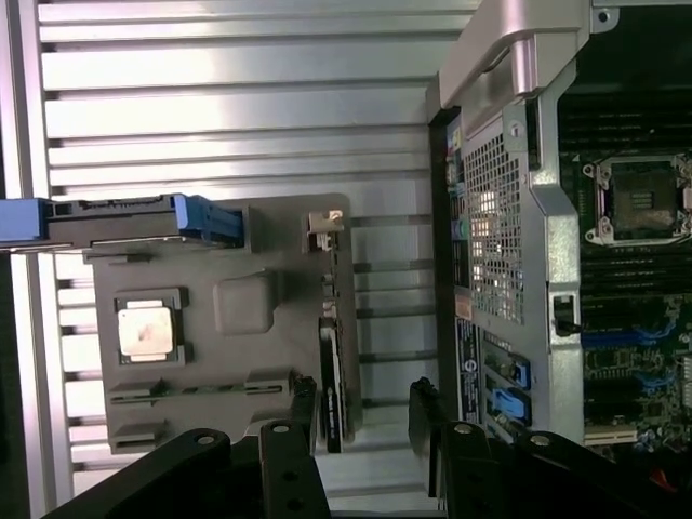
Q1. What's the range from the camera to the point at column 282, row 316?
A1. It's about 36.4 cm away.

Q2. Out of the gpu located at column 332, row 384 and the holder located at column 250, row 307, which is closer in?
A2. The holder is closer.

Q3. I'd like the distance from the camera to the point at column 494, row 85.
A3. 24.5 cm.

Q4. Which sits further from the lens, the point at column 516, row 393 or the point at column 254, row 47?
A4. Probably the point at column 254, row 47.

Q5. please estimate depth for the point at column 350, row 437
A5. 32.2 cm from the camera.

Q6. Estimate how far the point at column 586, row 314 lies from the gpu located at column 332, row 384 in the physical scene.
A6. I get 22.7 cm.

